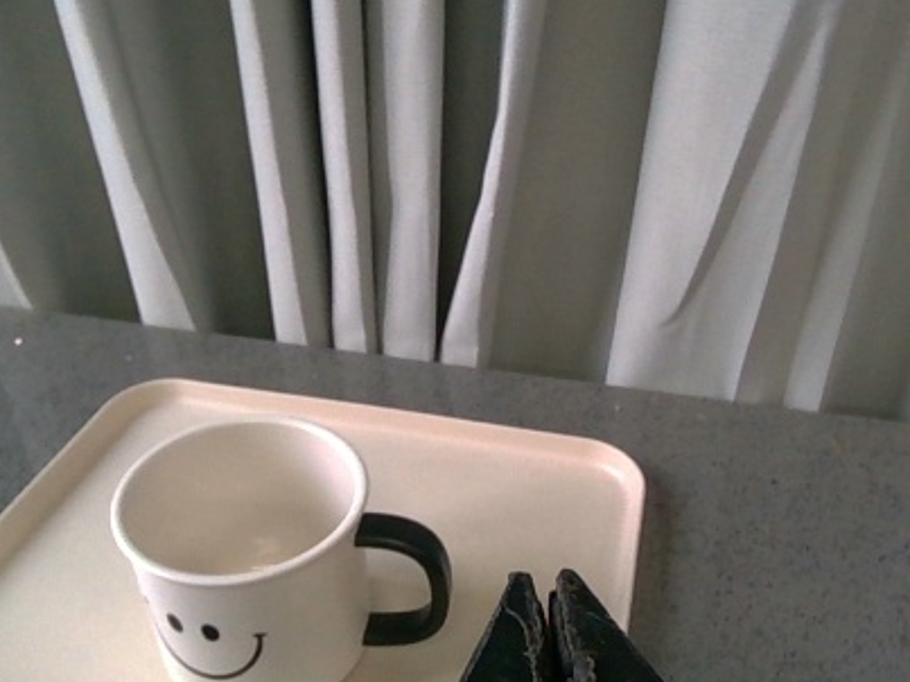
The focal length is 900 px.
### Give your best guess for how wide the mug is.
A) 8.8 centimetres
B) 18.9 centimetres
A) 8.8 centimetres

